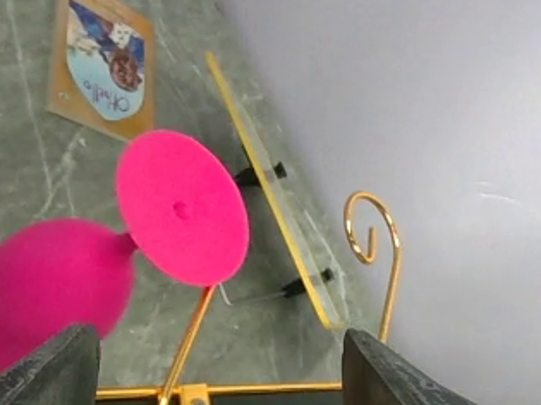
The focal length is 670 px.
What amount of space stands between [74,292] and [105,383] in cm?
27.2

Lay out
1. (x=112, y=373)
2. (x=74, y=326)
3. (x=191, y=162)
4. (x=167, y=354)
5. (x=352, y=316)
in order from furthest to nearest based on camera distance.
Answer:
(x=352, y=316), (x=167, y=354), (x=112, y=373), (x=191, y=162), (x=74, y=326)

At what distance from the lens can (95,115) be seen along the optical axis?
0.708 m

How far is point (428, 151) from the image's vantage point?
88.3cm

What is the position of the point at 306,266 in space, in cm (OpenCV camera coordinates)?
(3.3, 6.0, 62.5)

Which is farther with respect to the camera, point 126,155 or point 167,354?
point 167,354

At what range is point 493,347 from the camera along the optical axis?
873 millimetres

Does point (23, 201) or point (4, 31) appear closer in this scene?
point (23, 201)

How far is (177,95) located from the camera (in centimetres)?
82.8

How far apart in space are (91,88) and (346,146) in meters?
0.377

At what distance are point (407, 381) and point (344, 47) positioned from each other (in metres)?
0.855

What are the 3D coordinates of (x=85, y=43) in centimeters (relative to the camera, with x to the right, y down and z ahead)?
(-20.6, -17.5, 74.5)

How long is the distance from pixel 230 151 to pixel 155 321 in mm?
281

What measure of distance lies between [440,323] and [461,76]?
322 mm

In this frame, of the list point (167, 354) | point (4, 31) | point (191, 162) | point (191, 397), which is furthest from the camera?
point (4, 31)

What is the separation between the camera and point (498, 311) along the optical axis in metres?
0.861

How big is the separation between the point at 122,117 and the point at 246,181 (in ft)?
0.578

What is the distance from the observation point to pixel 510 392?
0.868 metres

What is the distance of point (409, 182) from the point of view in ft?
2.969

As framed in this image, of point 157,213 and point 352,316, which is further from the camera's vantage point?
point 352,316

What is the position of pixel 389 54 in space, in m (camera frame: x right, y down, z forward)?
(0.151, -0.190, 0.894)

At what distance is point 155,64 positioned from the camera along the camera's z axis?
82.4cm

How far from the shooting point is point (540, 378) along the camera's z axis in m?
0.844
